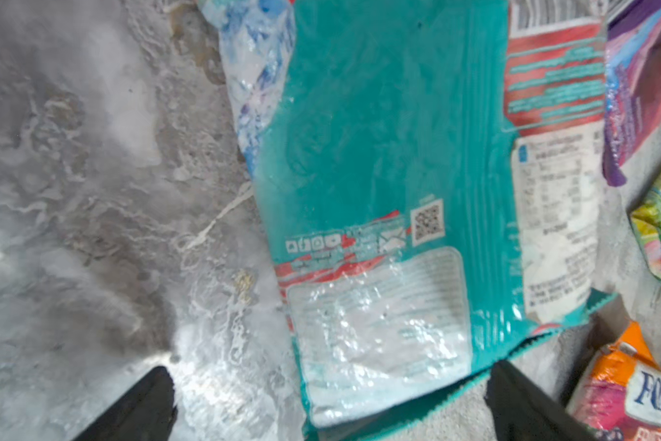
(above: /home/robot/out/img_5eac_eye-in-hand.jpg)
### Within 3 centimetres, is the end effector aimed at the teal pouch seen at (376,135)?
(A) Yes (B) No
(B) No

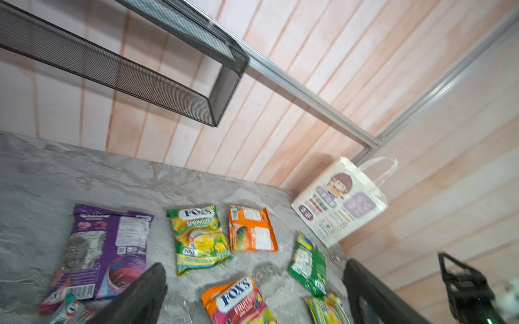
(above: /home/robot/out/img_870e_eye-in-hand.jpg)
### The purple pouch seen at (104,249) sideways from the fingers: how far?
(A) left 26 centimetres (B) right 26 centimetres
(A) left 26 centimetres

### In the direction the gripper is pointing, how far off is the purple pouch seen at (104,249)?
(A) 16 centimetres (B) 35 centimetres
(A) 16 centimetres

